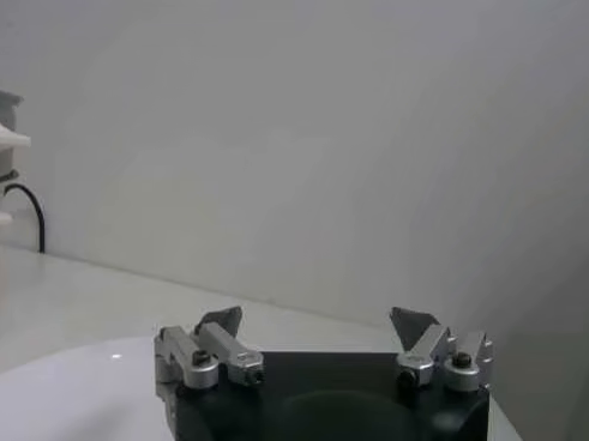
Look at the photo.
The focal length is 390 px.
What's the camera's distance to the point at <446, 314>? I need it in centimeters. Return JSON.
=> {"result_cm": 57}
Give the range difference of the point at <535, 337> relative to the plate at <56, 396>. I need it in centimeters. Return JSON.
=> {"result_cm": 28}
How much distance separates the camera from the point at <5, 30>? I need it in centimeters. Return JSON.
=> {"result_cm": 58}
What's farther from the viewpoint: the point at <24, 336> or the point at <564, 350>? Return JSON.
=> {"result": "point at <564, 350>"}
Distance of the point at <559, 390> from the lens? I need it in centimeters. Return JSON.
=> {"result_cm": 58}
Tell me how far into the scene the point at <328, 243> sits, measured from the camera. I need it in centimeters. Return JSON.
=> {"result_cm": 57}
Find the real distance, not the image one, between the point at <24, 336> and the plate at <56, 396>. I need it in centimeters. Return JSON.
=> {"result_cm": 13}
